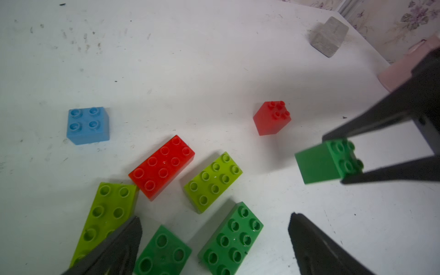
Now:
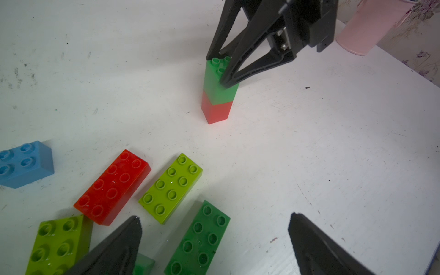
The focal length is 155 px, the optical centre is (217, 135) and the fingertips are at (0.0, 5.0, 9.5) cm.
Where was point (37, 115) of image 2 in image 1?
[99, 82]
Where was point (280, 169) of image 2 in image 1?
[310, 191]
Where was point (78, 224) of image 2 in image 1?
[131, 193]
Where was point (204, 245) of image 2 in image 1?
[239, 244]
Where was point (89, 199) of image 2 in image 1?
[143, 173]
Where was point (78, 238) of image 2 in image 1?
[131, 206]
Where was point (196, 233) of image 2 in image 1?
[233, 230]
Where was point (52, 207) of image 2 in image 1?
[105, 170]
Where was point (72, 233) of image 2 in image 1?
[126, 200]
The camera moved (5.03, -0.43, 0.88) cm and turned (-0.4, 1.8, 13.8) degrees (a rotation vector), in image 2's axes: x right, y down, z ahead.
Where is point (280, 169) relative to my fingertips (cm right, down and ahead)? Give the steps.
Same point in image 1: (310, 191)
Lens distortion: small
With the camera's turn undone = (310, 191) rotated by (0.4, -1.8, -13.8) degrees = (314, 166)
Shift in x = 314 - 280 = 34 px
Pixels from centre = 314 - 217 = 97 px
Depth = (focal length * move right - pixels from centre * move ahead) / shift = (155 * 5.03 - 97 * 0.88) / 34 = (779.65 - 85.36) / 34 = 694.29 / 34 = 20.4 cm
Right of the camera: about 8.3 cm
Down from the camera: about 4.2 cm
From the fingertips = (right, down, depth) - fingertips = (8.3, 4.2, 20.4) - (0.0, 5.0, 9.5) = (8.3, -0.8, 10.9) cm
If I closed now, would that point be between the fingertips? no
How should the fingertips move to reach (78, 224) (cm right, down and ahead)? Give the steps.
Same point in image 1: (131, 193)
Lens distortion: small
With the camera's turn undone = (131, 193) rotated by (0.4, -1.8, -13.8) degrees = (141, 212)
Shift in x = 141 - 78 = 63 px
Pixels from centre = 141 - 217 = -76 px
Depth = (focal length * move right - pixels from centre * move ahead) / shift = (155 * 5.03 - (-76) * 0.88) / 63 = (779.65 - (-66.88)) / 63 = 846.53 / 63 = 13.4 cm
Right of the camera: about -12.1 cm
Down from the camera: about 7.3 cm
From the fingertips = (right, down, depth) - fingertips = (-12.1, 7.3, 13.4) - (0.0, 5.0, 9.5) = (-12.1, 2.3, 3.9) cm
If I closed now, would that point be between the fingertips? no
